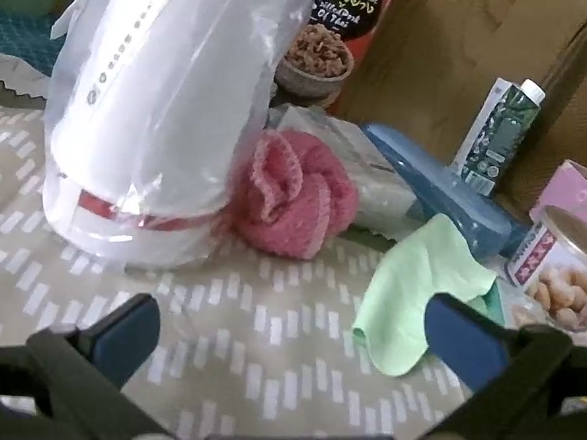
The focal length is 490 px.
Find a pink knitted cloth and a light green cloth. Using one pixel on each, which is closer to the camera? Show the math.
Pink knitted cloth: at (295, 198), depth ~ 22.2 cm
Light green cloth: at (431, 261), depth ~ 26.7 cm
Compare the depths: 22.2 < 26.7
Answer: pink knitted cloth
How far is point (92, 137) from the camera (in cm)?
16.8
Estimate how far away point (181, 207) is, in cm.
18.6
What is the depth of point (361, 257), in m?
0.274
